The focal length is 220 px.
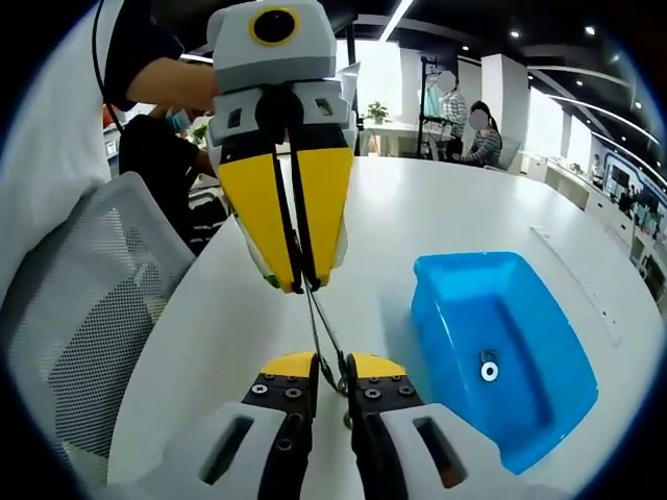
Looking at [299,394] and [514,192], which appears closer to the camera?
[299,394]

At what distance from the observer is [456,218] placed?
0.32 metres

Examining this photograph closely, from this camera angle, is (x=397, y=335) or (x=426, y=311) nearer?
(x=426, y=311)

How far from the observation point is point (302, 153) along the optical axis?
72 mm

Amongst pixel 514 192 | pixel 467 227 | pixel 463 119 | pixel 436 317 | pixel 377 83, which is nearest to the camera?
pixel 436 317

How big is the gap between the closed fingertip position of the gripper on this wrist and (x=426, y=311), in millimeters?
68

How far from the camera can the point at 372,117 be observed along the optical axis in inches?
102.82

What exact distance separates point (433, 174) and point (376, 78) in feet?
12.67

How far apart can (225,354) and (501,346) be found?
0.23 m

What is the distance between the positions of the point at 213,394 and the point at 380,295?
0.557 ft

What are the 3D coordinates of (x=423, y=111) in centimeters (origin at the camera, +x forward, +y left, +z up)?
(143.3, -73.1, 117.4)

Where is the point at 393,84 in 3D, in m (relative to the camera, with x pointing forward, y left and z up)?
(3.027, -1.062, 3.079)

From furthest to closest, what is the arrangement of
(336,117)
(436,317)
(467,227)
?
(467,227)
(436,317)
(336,117)

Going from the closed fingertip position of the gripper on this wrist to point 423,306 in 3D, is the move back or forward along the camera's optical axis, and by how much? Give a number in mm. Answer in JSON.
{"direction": "forward", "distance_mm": 24}

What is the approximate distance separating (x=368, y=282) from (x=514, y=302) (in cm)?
15.3

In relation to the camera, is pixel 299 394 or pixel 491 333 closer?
pixel 299 394

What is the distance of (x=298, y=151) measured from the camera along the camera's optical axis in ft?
0.24

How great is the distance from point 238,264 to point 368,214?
203 mm

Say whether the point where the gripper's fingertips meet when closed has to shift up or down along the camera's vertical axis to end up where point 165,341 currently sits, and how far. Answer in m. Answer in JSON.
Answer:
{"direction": "down", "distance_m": 0.022}

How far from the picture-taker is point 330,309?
19.0 centimetres

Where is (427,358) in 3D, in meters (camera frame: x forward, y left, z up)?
(0.139, -0.068, -0.077)

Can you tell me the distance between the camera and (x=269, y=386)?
0.07 m

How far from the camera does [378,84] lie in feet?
9.99

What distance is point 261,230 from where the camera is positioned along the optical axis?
0.189ft

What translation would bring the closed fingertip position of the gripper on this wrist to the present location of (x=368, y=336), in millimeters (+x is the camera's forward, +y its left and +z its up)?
(41, -23, -4)

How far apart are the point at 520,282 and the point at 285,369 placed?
0.689ft

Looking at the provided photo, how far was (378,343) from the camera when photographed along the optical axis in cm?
16.1
